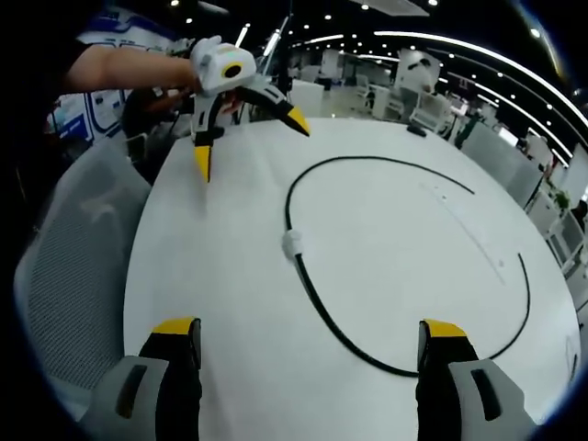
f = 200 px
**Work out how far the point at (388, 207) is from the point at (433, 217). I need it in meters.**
About 0.095 m.

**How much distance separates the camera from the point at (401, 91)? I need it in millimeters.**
2531 mm, roughly.

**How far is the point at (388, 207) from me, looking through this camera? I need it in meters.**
Maybe 0.304 m.

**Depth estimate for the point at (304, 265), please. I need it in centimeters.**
The camera is 22.1 cm from the point at (304, 265).

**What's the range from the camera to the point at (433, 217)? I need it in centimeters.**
Around 29.5 cm.

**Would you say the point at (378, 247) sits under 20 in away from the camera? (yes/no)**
Yes.

